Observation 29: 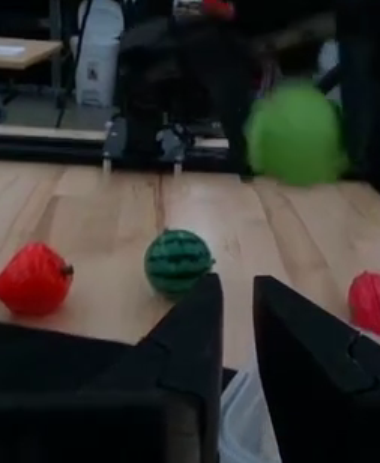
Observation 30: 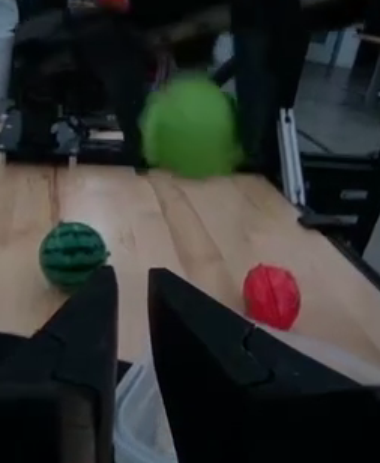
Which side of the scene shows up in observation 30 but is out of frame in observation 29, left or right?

Right.

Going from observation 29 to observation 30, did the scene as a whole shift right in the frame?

No.

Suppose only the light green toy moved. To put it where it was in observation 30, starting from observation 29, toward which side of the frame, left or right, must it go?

Left.

